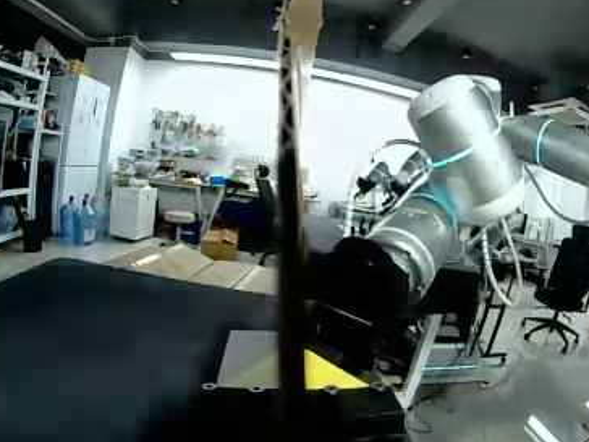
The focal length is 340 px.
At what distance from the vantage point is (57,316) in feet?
1.367

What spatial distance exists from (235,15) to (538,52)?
164.75 inches

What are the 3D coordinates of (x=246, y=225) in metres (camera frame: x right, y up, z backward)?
(-0.590, -0.058, -4.205)

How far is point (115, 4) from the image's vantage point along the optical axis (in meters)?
3.612

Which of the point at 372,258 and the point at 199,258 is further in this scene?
the point at 199,258

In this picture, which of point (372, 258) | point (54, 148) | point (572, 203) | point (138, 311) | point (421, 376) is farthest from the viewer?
point (572, 203)

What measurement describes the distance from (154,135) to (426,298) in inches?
182.39

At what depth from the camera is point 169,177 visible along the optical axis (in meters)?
4.345

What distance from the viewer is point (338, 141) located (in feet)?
16.176

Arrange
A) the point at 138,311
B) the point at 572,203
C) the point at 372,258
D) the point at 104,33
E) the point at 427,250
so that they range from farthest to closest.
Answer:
1. the point at 572,203
2. the point at 104,33
3. the point at 138,311
4. the point at 427,250
5. the point at 372,258

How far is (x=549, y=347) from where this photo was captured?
7.527ft

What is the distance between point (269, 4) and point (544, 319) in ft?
16.646

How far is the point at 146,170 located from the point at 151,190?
774mm

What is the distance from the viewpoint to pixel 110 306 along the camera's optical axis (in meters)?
0.498

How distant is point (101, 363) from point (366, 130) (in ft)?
16.512

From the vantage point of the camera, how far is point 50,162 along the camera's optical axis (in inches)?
122.41

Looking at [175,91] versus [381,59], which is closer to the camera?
[381,59]

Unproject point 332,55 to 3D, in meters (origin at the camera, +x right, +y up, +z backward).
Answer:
(0.513, 2.243, -4.242)

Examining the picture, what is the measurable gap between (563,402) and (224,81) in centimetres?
542.6

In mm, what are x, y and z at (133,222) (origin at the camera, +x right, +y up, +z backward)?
(-1816, -9, -3563)

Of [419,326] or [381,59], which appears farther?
[381,59]

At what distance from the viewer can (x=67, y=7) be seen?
2.946 m

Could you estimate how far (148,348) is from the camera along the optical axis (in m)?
0.407
